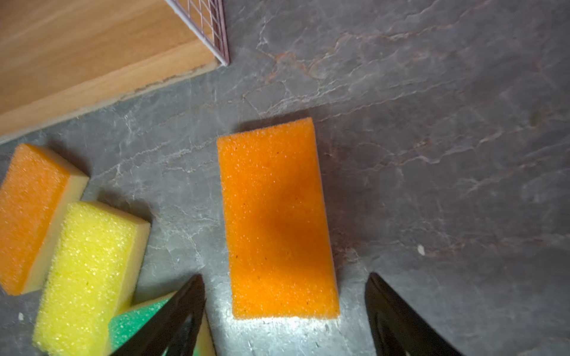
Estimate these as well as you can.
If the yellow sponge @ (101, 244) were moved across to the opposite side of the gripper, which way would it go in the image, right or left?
Right.

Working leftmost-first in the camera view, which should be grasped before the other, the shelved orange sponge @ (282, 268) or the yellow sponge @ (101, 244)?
The yellow sponge.

